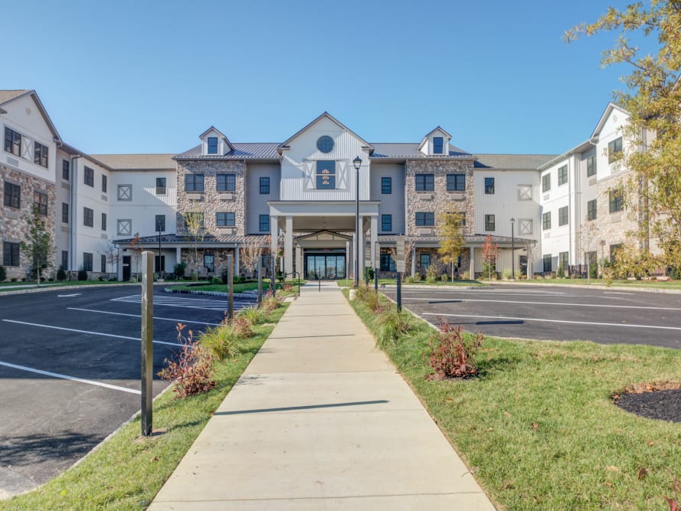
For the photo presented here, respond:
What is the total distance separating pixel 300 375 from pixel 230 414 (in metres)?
1.78

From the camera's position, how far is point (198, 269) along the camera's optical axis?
4029cm

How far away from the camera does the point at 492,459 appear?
3.80 metres

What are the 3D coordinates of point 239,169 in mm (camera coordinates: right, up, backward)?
(-8789, 7454, -40731)

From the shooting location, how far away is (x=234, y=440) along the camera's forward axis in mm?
4341

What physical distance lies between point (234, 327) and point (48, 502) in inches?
259

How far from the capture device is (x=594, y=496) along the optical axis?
3183 mm

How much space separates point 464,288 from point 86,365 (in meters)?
21.2

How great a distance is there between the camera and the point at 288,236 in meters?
29.0

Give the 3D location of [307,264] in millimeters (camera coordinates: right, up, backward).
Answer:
(-3163, -871, -45022)

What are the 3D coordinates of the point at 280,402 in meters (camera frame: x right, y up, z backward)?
(-0.70, -1.73, -5.53)

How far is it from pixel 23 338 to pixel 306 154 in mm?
29008

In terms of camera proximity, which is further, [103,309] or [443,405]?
[103,309]

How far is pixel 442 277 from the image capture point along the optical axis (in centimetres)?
3489

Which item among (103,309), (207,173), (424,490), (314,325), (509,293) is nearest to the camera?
(424,490)

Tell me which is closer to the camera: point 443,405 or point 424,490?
point 424,490

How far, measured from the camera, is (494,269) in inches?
1606

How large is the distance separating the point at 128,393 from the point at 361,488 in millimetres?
4209

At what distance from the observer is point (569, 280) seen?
3417 cm

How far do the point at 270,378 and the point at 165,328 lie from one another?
629cm

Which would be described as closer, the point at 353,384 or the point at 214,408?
the point at 214,408

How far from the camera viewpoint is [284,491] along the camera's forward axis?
11.1 feet

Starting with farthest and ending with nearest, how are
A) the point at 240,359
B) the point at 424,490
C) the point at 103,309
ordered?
1. the point at 103,309
2. the point at 240,359
3. the point at 424,490
